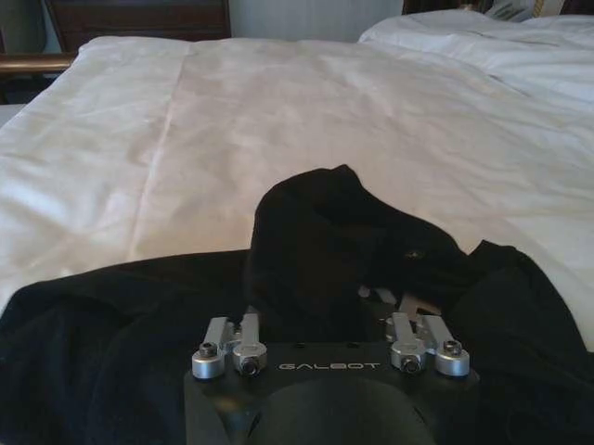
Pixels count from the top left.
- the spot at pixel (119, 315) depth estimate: 22.1 cm
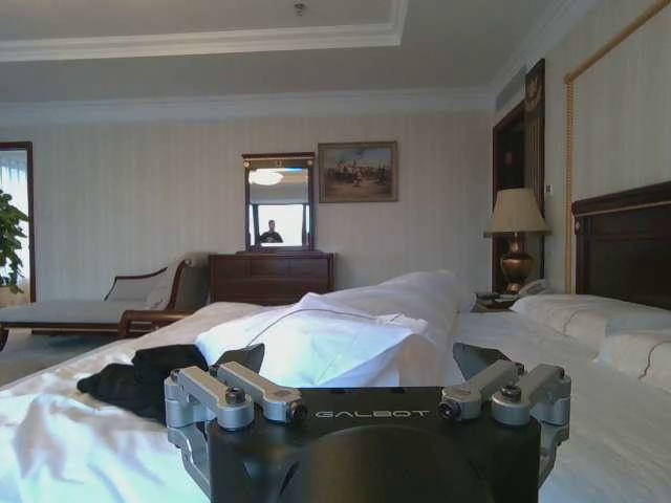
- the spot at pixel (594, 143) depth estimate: 225.4 cm
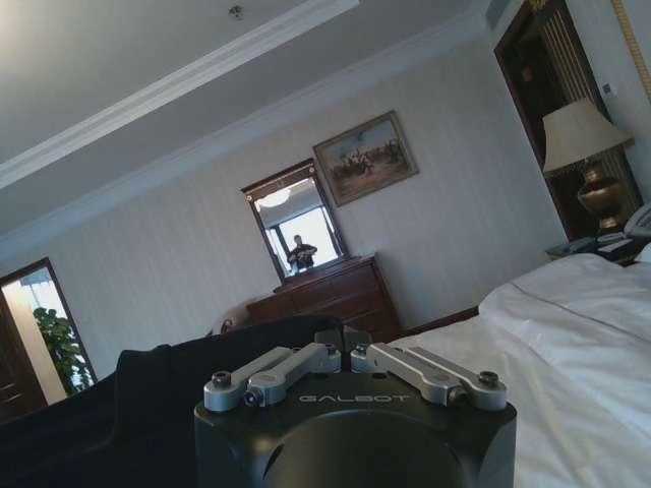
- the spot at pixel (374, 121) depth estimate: 354.5 cm
